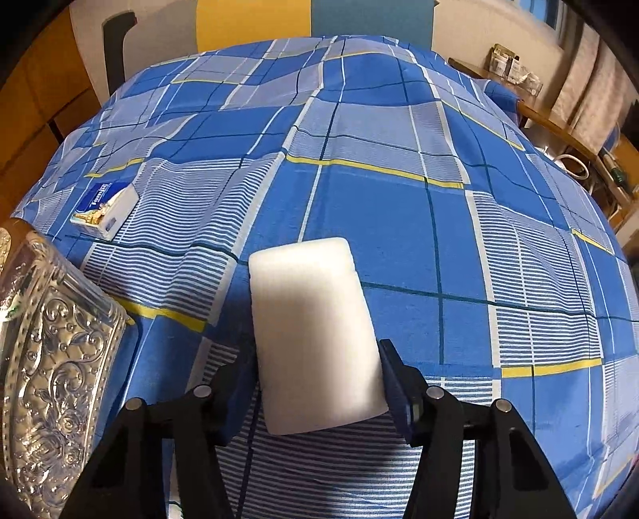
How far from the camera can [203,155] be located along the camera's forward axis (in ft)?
0.68

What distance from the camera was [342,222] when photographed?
0.540ft

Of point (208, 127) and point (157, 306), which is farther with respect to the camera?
point (208, 127)

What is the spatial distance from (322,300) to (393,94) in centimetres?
31.5

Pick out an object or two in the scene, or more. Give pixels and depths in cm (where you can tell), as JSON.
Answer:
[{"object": "wooden side table", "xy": [559, 128]}, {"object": "silver embossed box", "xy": [52, 359]}, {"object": "blue checked bedsheet", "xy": [399, 200], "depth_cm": 17.5}, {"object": "white foam block", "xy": [313, 331], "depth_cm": 10.9}]

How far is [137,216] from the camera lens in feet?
0.56

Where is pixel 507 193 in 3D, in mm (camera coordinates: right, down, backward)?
(193, -87, -183)

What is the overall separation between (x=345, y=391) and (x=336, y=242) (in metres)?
0.08

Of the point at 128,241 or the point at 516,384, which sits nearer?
the point at 516,384

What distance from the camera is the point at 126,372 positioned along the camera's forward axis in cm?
10.3

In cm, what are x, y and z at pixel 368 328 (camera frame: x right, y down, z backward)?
(2.3, 2.3, -11.1)

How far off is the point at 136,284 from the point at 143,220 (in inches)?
2.46

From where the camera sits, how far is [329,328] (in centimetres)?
11.0

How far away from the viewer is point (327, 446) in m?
0.10

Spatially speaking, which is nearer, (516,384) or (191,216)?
(516,384)

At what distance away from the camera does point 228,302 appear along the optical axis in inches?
5.19

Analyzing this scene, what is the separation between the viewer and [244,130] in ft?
0.75

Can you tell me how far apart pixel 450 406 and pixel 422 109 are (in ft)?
1.05
